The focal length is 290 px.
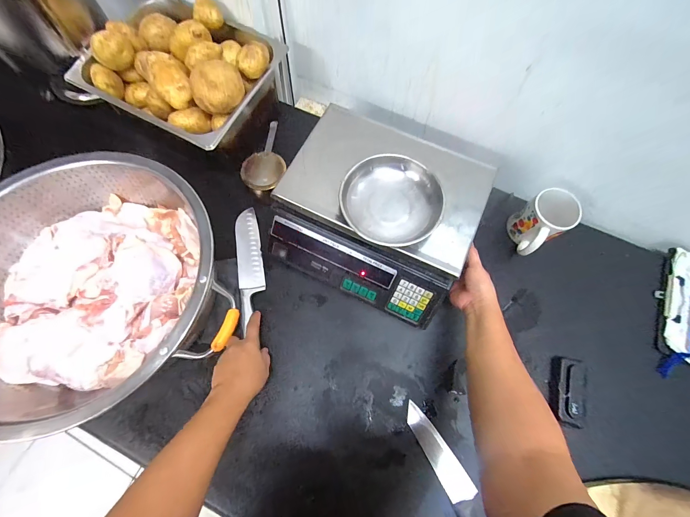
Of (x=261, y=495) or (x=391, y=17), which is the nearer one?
(x=261, y=495)

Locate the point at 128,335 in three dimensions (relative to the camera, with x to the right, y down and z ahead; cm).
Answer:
(-31.3, 11.2, 42.2)

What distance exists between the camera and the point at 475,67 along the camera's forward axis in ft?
1.644

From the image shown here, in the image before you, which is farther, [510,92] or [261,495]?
[510,92]

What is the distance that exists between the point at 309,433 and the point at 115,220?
48.7 cm

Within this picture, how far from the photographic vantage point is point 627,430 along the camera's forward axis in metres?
0.587

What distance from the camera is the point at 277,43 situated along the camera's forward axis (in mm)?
570

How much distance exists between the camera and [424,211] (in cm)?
48.5

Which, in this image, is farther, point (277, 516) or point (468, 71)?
point (468, 71)

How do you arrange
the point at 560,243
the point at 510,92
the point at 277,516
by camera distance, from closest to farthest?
the point at 277,516 → the point at 510,92 → the point at 560,243

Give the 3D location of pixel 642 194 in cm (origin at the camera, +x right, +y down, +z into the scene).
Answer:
(83.5, -17.8, 82.2)

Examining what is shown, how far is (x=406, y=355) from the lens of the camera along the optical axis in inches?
20.60

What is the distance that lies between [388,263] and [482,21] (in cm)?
40.7

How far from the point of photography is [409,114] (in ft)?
2.052

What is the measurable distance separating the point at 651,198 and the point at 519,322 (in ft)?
2.029

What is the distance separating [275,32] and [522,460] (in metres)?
0.793

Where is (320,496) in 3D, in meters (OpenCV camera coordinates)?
(-0.037, 0.371, 0.455)

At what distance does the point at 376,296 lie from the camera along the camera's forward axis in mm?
524

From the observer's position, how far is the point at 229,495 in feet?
1.468

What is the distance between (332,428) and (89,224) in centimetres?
52.7

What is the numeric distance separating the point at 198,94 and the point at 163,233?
0.782 ft

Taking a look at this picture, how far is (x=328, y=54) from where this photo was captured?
599mm

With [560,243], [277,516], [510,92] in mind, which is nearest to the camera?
[277,516]
